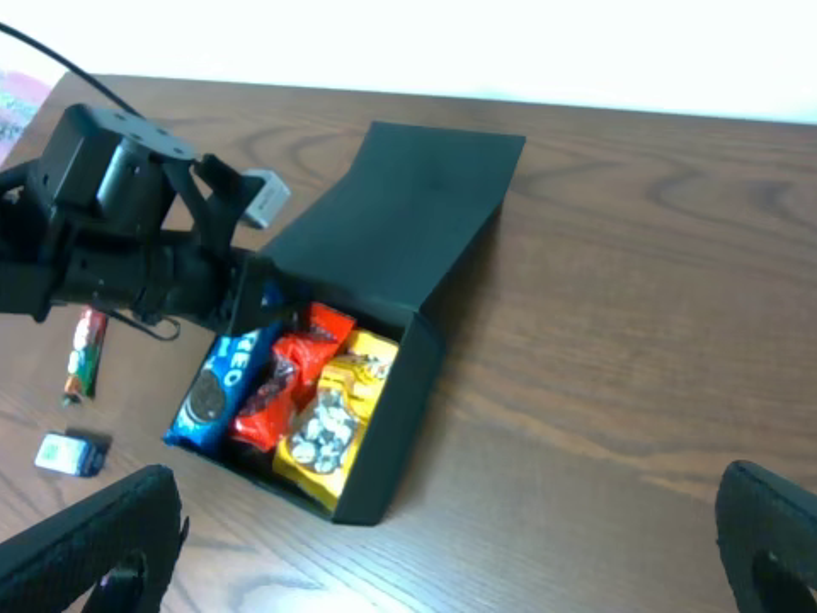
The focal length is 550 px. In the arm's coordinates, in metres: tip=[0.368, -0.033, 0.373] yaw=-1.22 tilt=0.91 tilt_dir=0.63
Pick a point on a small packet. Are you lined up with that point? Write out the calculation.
Small packet: at (303, 349)
Where the gripper would land if lowered straight down: (603, 547)
Error right in the picture ~ -0.249 m
Error up in the picture ~ 0.168 m
Picture right, in the arm's axes = (cos(yaw), sin(yaw)) = (cos(-1.22), sin(-1.22)) = (0.344, -0.939)
Picture up, in the arm's axes = (-sin(yaw), cos(yaw)) = (0.939, 0.344)
Move = error right * picture right + error up * picture up = -0.249 * (0.344, -0.939) + 0.168 * (0.939, 0.344) = (0.072, 0.292) m
New position = tip + move = (0.368, -0.033) + (0.072, 0.292) = (0.440, 0.259) m
Length of the move = sqrt(0.072**2 + 0.292**2) = 0.301 m
Lined up (within 0.02 m)? 0.301 >= 0.02, so no
